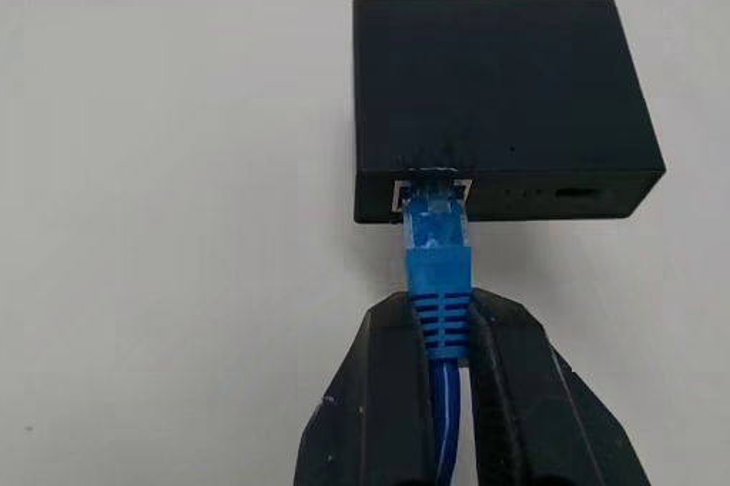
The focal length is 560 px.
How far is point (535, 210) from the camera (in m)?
0.107
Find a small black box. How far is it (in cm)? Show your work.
Position in the image: (508, 94)
Endpoints: (356, 108), (645, 105)
Size in the image = √((645 − 356)² + (108 − 105)²) = 289 px
Actual size ≈ 5.4 cm
Distance = focal length × actual size ÷ size in the image = 560 × 5.4 ÷ 289 = 10.5 cm
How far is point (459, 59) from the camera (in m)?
0.104
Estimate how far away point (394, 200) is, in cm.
10.2
